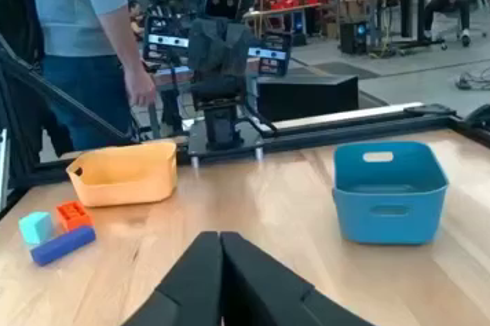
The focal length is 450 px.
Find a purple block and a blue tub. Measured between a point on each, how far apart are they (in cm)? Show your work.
Purple block: pixel (80, 235), depth ≈ 53.5 cm
Blue tub: pixel (386, 222), depth ≈ 41.8 cm
Gap in the image plane ≈ 31.6 cm
Depth gap = 53.5 - 41.8 = 11.7 cm
Total distance = sqrt(gap in the image plane^2 + depth gap^2) = sqrt(31.6^2 + 11.7^2) = 33.7 cm
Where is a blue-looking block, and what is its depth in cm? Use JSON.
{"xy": [37, 227], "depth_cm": 55.4}
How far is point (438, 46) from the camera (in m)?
5.491
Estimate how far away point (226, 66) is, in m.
0.555
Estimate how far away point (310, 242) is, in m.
0.461
